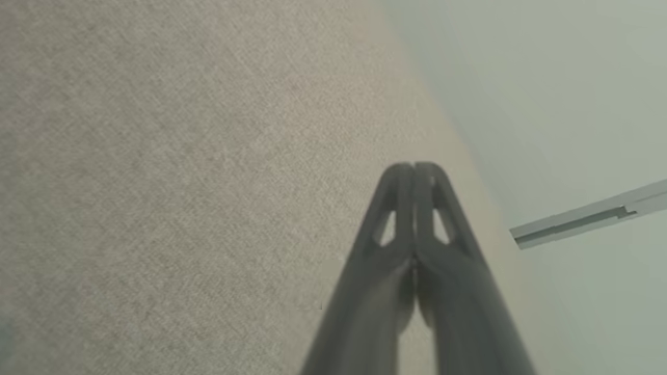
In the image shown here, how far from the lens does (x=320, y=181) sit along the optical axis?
276 millimetres

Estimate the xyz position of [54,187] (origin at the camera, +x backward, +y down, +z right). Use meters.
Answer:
(-0.174, -0.001, -0.085)

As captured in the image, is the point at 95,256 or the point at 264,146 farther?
the point at 264,146

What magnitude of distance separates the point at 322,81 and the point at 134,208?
0.146m

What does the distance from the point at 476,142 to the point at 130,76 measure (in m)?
0.702

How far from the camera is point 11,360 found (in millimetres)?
161

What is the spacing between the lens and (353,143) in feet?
1.026

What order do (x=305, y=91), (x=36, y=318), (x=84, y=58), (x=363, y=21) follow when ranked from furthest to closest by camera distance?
1. (x=363, y=21)
2. (x=305, y=91)
3. (x=84, y=58)
4. (x=36, y=318)

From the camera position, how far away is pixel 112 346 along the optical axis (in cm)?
18.1

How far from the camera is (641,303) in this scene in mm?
955

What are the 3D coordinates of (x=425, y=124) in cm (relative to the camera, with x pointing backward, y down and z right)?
(-42.6, -5.3, 7.6)

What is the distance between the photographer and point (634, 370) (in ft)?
3.503

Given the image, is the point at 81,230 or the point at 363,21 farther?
the point at 363,21

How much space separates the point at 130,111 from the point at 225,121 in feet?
0.147

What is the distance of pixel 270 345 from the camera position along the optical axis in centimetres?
22.6

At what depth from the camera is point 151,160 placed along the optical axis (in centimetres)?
20.1

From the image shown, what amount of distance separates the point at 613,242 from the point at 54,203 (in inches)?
37.00

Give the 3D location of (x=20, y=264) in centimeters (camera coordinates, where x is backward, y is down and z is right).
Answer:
(-16.5, 2.1, -8.8)

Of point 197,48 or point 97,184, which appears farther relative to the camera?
point 197,48

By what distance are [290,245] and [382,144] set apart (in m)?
0.121

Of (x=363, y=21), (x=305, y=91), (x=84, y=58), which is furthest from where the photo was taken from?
(x=363, y=21)

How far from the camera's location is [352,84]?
33.7cm

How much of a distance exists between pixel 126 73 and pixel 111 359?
3.85 inches
